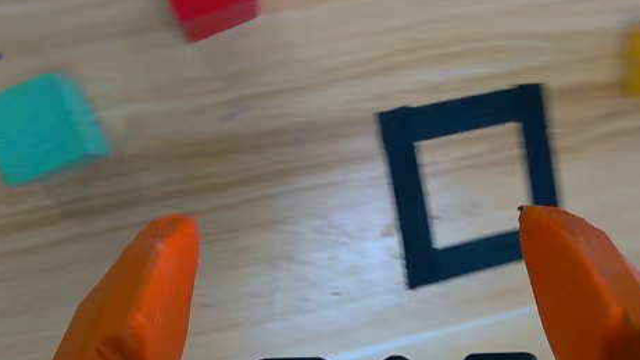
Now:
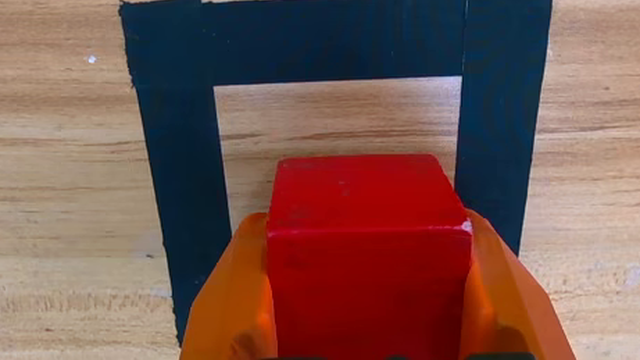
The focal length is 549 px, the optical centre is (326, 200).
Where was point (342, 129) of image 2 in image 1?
[473, 153]
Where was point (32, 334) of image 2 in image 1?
[327, 299]
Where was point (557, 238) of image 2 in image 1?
[575, 188]
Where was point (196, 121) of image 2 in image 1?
[410, 160]
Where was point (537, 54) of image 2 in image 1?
[545, 107]
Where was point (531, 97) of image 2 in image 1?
[547, 125]
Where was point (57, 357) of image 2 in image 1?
[340, 312]
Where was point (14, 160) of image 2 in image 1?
[325, 194]
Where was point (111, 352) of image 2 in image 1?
[371, 301]
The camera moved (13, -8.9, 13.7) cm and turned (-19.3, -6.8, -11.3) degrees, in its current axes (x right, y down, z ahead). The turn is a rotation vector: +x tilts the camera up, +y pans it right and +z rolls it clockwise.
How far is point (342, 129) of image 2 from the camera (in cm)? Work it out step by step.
Match in image 1: (473, 153)
Lens distortion: small
Corrected for the turn = (473, 153) rotated by (19.3, 6.8, 11.3) degrees = (589, -10)
Disparity in x = 589 − 342 = 247 px
Pixels from centre = 589 − 326 = 263 px
Depth = (focal length × move right − pixels from centre × move ahead) ÷ disparity = (549 × 13 − 263 × 13.7) ÷ 247 = (7137 − 3603.1) ÷ 247 = 3533.9 ÷ 247 = 14.3 cm
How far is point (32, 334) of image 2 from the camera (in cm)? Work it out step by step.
Match in image 1: (327, 299)
Lens distortion: small
Corrected for the turn = (327, 299) rotated by (19.3, 6.8, 11.3) degrees = (391, 118)
Disparity in x = 391 − 32 = 359 px
Pixels from centre = 391 − 326 = 65 px
Depth = (focal length × move right − pixels from centre × move ahead) ÷ disparity = (549 × 13 − 65 × 13.7) ÷ 359 = (7137 − 890.5) ÷ 359 = 6246.5 ÷ 359 = 17.4 cm
